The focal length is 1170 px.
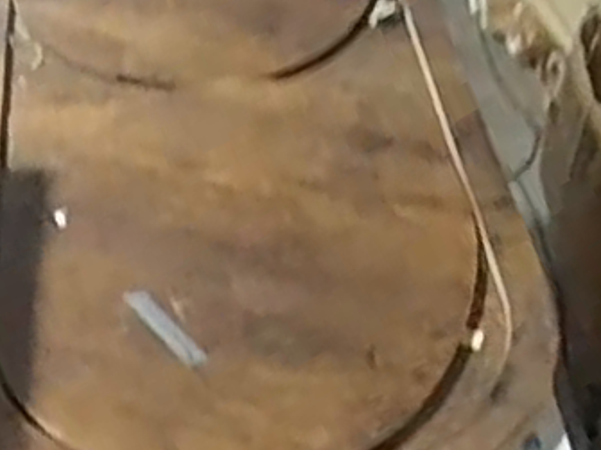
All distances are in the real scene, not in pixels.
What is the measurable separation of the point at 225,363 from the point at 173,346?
4.8 centimetres

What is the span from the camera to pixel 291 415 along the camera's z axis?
968mm

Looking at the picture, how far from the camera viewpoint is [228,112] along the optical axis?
1.26 metres

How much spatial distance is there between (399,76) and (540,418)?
480 millimetres

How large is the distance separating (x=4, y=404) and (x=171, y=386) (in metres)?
0.14

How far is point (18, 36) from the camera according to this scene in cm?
133.0

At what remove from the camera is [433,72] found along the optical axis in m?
1.34

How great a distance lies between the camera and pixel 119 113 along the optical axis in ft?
4.09

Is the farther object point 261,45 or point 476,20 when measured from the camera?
point 476,20

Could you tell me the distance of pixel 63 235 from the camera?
1.12 m

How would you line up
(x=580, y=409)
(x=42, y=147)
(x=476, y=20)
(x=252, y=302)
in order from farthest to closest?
(x=476, y=20) > (x=580, y=409) > (x=42, y=147) > (x=252, y=302)

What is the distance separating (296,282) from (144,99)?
0.31 meters

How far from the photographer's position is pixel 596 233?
202.9 centimetres

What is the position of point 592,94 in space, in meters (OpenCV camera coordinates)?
(0.460, -0.206, 1.813)

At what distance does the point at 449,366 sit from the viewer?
1034mm

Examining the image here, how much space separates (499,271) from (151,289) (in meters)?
0.33

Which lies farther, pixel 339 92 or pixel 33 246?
pixel 339 92

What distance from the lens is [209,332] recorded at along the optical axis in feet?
3.40

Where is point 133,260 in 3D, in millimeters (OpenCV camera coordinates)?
(-155, 33, 1092)

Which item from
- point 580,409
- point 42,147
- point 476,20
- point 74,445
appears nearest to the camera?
point 74,445

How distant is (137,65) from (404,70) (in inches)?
11.98

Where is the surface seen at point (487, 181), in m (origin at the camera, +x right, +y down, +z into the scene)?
(0.194, -0.045, 1.204)

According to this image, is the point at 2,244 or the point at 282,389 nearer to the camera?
the point at 282,389
